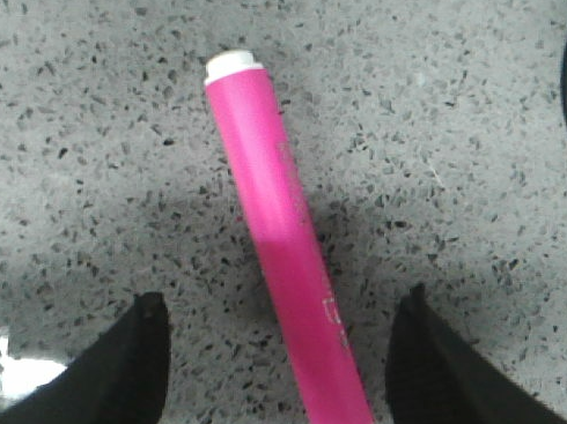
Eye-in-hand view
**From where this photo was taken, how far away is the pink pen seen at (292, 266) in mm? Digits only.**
136

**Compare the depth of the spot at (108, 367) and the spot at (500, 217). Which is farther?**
spot at (500, 217)

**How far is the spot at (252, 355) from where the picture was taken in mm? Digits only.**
150

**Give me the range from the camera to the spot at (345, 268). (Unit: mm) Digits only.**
152

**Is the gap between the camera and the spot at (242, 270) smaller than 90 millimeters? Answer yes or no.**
no

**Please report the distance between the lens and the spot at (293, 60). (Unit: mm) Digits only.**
147

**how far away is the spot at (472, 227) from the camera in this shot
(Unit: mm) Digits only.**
156

